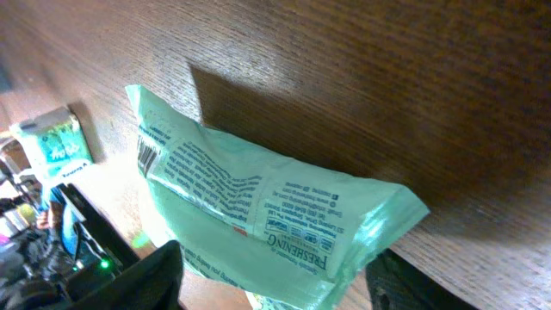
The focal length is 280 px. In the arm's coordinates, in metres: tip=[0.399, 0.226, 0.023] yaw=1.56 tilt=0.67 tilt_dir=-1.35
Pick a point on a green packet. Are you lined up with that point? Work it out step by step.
Green packet: at (280, 223)
Going straight down, the gripper lands at: (272, 256)
Gap right in the image ≈ -0.001 m
Gap up in the image ≈ 0.011 m
Image right, in the arm's axes = (cos(yaw), sin(yaw)) = (cos(1.56), sin(1.56)) = (0.011, 1.000)
Image up, in the arm's axes = (-sin(yaw), cos(yaw)) = (-1.000, 0.011)
Move = gap right × image right + gap up × image up = -0.001 × (0.011, 1.000) + 0.011 × (-1.000, 0.011) = (-0.011, -0.001) m
New position = tip + move = (0.399, 0.226) + (-0.011, -0.001) = (0.388, 0.225) m
Distance to move = √((-0.011)² + (-0.001)²) = 0.011 m
Lined up (within 0.02 m)? 0.011 < 0.02, so yes
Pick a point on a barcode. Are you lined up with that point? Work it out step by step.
Barcode: at (148, 151)
Going straight down, the gripper lands at: (272, 256)
Gap right in the image ≈ -0.070 m
Gap up in the image ≈ 0.014 m
Image right, in the arm's axes = (cos(yaw), sin(yaw)) = (cos(1.56), sin(1.56)) = (0.011, 1.000)
Image up, in the arm's axes = (-sin(yaw), cos(yaw)) = (-1.000, 0.011)
Move = gap right × image right + gap up × image up = -0.070 × (0.011, 1.000) + 0.014 × (-1.000, 0.011) = (-0.015, -0.070) m
New position = tip + move = (0.399, 0.226) + (-0.015, -0.070) = (0.384, 0.156) m
Distance to move = √((-0.015)² + (-0.070)²) = 0.072 m
Lined up (within 0.02 m)? 0.072 ≥ 0.02, so no
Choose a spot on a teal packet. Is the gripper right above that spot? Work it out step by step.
Teal packet: at (48, 134)
Going straight down, the gripper lands at: (272, 256)
Gap right in the image ≈ -0.284 m
Gap up in the image ≈ -0.053 m (measured in the arm's xy plane; from this camera angle, the point appears above the landing spot)
Image right, in the arm's axes = (cos(yaw), sin(yaw)) = (cos(1.56), sin(1.56)) = (0.011, 1.000)
Image up, in the arm's axes = (-sin(yaw), cos(yaw)) = (-1.000, 0.011)
Move = gap right × image right + gap up × image up = -0.284 × (0.011, 1.000) + (-0.053) × (-1.000, 0.011) = (0.050, -0.285) m
New position = tip + move = (0.399, 0.226) + (0.050, -0.285) = (0.449, -0.059) m
Distance to move = √(0.050² + (-0.285)²) = 0.289 m
Lined up (within 0.02 m)? 0.289 ≥ 0.02, so no
